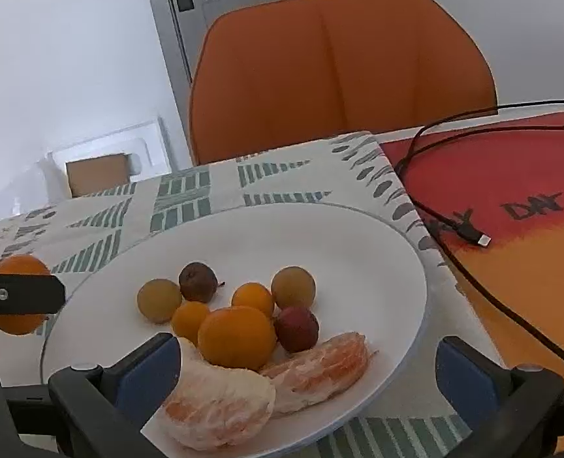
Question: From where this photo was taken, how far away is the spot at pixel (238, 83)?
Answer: 72.6 cm

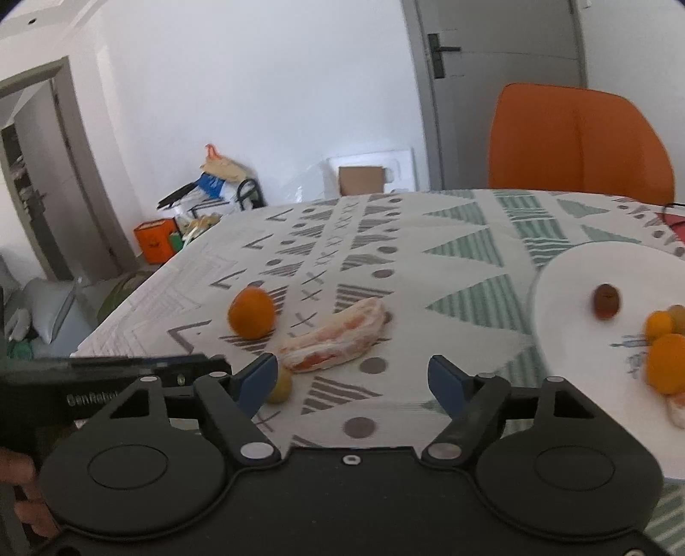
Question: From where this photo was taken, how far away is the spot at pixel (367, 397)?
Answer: 19.1 cm

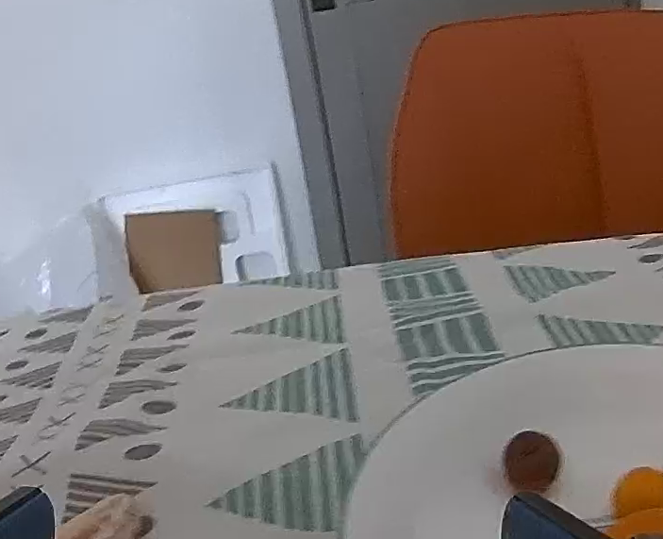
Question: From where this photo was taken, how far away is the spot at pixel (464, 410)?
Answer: 29.5 cm

